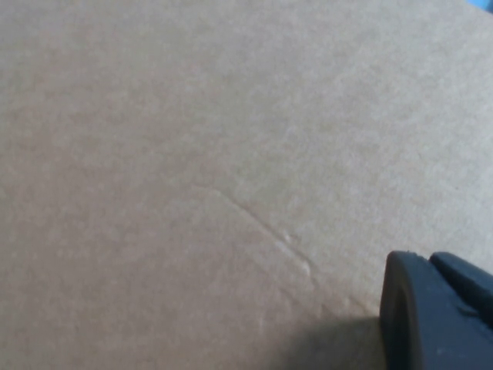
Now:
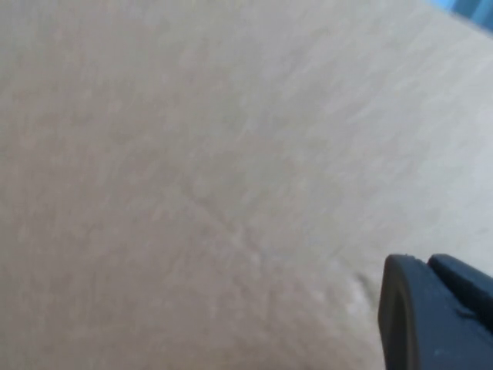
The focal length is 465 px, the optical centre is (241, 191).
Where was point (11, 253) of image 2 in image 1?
[41, 256]
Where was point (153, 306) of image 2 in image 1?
[194, 317]
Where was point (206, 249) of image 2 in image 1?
[251, 256]
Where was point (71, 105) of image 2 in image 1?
[105, 106]
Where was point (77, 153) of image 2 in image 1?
[112, 153]
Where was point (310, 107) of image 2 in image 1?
[356, 111]
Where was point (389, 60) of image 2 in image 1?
[436, 66]
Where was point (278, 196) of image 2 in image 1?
[326, 202]
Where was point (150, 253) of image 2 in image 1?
[190, 259]
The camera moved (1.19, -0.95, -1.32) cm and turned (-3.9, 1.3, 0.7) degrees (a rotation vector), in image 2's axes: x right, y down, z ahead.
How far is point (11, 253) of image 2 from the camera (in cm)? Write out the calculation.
Match in image 1: (41, 256)
Lens distortion: small
Corrected for the turn = (41, 256) rotated by (3.9, -1.3, -0.7) degrees = (31, 227)
Parallax in y = 227 − 253 = -26 px
Pixels from centre = 227 − 191 = 36 px
Depth = (focal length × move down − pixels from centre × move ahead) ÷ parallax = (465 × (-0.95) − 36 × (-1.32)) ÷ (-26) = (-441.75 − (-47.52)) ÷ (-26) = -394.23 ÷ (-26) = 15.2 cm
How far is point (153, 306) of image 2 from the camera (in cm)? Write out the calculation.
Match in image 1: (194, 317)
Lens distortion: small
Corrected for the turn = (194, 317) rotated by (3.9, -1.3, -0.7) degrees = (185, 284)
Parallax in x = 185 − 153 = 32 px
Pixels from centre = 185 − 241 = -56 px
Depth = (focal length × move right − pixels from centre × move ahead) ÷ parallax = (465 × 1.19 − (-56) × (-1.32)) ÷ 32 = (553.35 − 73.92) ÷ 32 = 479.43 ÷ 32 = 15.0 cm
